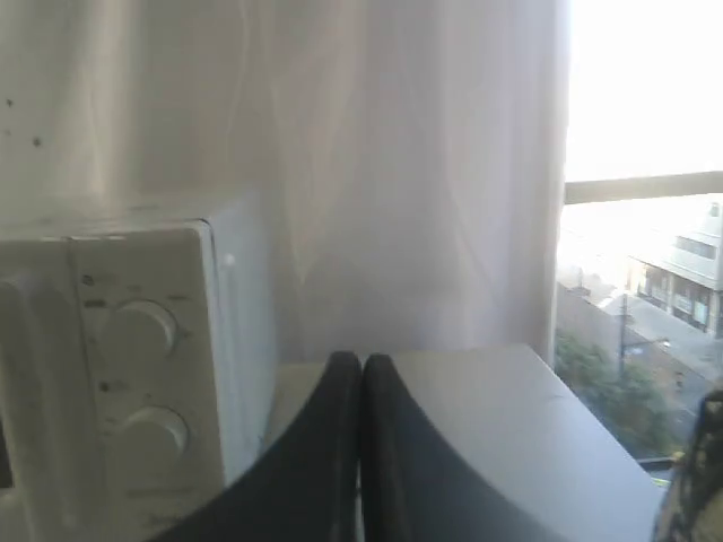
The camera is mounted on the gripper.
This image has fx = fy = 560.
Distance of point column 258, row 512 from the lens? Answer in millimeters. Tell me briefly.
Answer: Point column 258, row 512 sits about 63 mm away.
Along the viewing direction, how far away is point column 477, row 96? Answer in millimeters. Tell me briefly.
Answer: The camera is 778 mm from point column 477, row 96.
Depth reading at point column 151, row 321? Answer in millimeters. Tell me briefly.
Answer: It's 343 mm away.
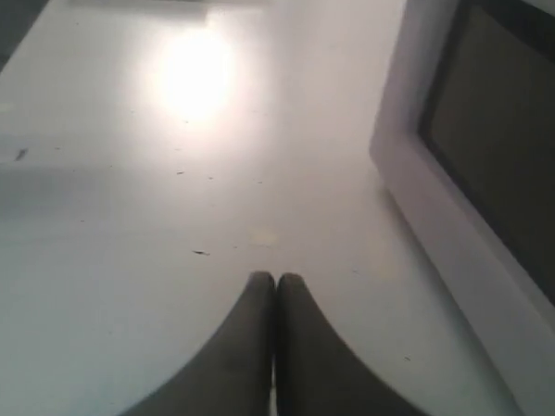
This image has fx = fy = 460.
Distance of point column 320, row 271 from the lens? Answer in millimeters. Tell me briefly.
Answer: Point column 320, row 271 sits about 350 mm away.
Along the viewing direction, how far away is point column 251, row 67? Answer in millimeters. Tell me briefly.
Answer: The camera is 656 mm from point column 251, row 67.
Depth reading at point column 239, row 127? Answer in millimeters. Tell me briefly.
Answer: It's 516 mm away.
